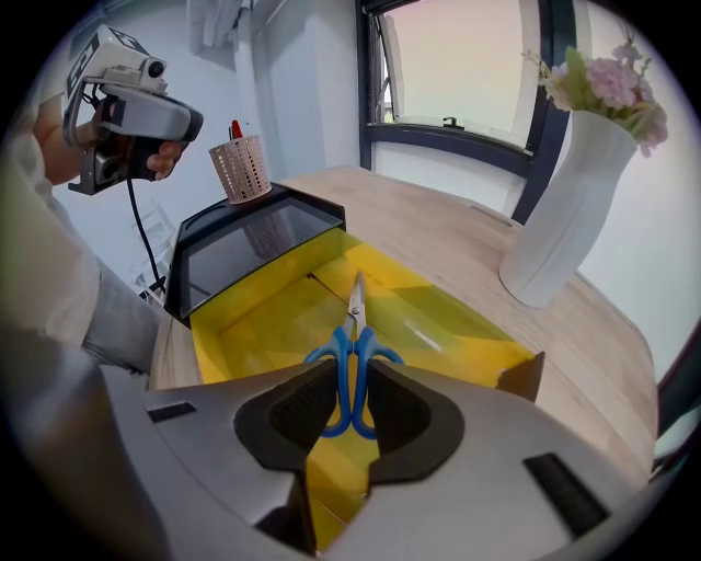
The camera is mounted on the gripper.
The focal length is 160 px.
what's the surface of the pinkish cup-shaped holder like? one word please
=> perforated
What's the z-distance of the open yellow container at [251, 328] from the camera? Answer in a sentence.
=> The range from the camera to the open yellow container at [251, 328] is 159 mm.
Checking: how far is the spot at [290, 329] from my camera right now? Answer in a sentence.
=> The spot at [290, 329] lies at roughly 160 mm from the camera.
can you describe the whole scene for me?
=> a gripper is holding a pair of blue-handled scissors over a yellow container on a light wooden table. a white vase of flowers stands to the right, and a perforated holder sits on a dark surface at the back left. someone on the left is holding another gripper-like device, and there's a dark-framed window behind the table.
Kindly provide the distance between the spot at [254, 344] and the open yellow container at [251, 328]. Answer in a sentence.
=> The actual distance between the spot at [254, 344] and the open yellow container at [251, 328] is close to 21 mm.
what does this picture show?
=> it shows a gripper holding scissors above a yellow bin on a wooden table, with a vase of flowers nearby.
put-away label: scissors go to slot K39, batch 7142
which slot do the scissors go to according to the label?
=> the scissors go to slot K39.
